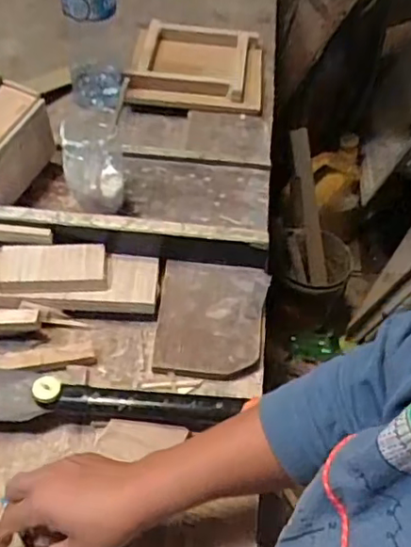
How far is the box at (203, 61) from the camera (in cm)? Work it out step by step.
Edge pixels: (127, 74), (263, 90)
Actual size ~ 19.3 cm
Size in the image = sqrt((263 - 127)**2 + (90 - 74)**2) = 137 px
Focal length ~ 590 px
Distance = focal length * actual size / size in the image = 590 * 19.3 / 137 = 83.1 cm
